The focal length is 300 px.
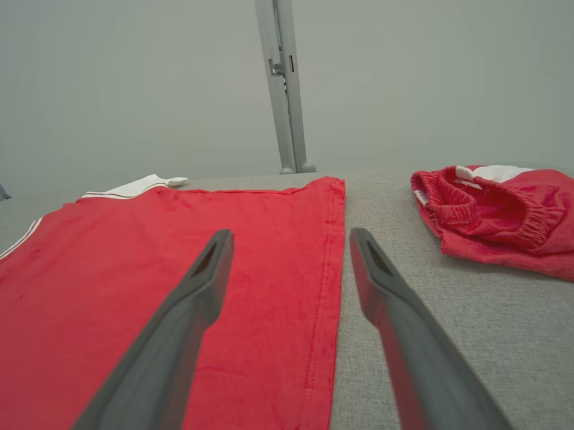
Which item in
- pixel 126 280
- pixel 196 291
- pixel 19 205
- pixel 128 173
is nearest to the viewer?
pixel 196 291

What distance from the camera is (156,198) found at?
40.1 centimetres

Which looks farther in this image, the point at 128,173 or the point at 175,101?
the point at 128,173

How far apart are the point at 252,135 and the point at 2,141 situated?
2.428ft

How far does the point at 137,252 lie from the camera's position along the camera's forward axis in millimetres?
306

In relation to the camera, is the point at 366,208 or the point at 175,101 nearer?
the point at 366,208

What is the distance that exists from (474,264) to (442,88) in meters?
0.538

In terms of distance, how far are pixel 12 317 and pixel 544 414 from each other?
1.311 feet

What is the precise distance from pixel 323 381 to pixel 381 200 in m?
0.217

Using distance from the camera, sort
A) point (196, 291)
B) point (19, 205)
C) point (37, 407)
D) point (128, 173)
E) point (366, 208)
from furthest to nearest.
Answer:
point (128, 173)
point (19, 205)
point (366, 208)
point (37, 407)
point (196, 291)

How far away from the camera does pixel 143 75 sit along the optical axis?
2.218 ft

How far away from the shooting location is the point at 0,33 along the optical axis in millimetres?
651

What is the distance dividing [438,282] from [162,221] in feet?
0.966

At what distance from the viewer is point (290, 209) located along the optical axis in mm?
340

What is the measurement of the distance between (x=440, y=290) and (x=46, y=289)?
356 mm

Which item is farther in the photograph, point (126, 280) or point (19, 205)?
point (19, 205)

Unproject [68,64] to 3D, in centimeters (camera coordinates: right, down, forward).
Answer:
(-52.1, -36.0, 67.9)

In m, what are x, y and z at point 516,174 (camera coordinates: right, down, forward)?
(0.227, -0.041, 0.290)

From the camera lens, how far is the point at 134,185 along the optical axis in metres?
0.488

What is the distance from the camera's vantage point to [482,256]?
0.228 m

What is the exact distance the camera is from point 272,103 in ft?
2.239

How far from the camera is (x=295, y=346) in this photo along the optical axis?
0.658 feet

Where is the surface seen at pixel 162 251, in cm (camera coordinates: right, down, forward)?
(-12.5, 3.7, 29.7)
